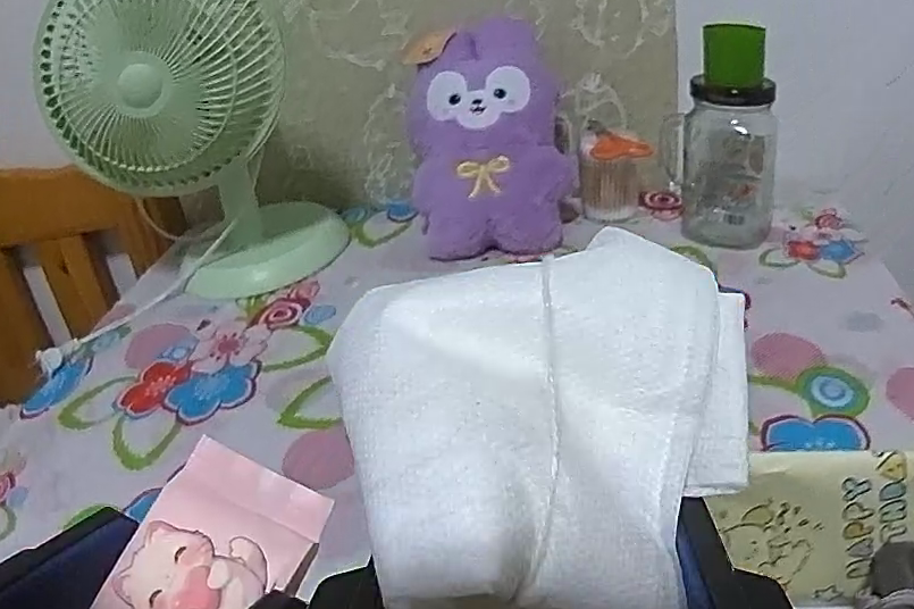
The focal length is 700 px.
**Question:** Is it false that the purple plush toy is bigger than the white cloth at pixel (531, 415) in real life?
1. yes
2. no
**Answer:** 2. no

**Question:** Suppose the camera faces due south. Is the green fan on the west or east side of the purple plush toy?
1. west
2. east
**Answer:** 2. east

**Question:** A horizontal line sweeps up the photo from the bottom edge. Which of the green fan or the purple plush toy does it touch first?
1. the purple plush toy
2. the green fan
**Answer:** 1. the purple plush toy

**Question:** Suppose the white cloth at pixel (531, 415) gets the label 'smaller item' and the purple plush toy gets 'larger item'. Is that labeling mistaken?
1. no
2. yes
**Answer:** 1. no

**Question:** Turn the image upside down: which of the purple plush toy or the green fan would now appear higher?
1. the purple plush toy
2. the green fan
**Answer:** 1. the purple plush toy

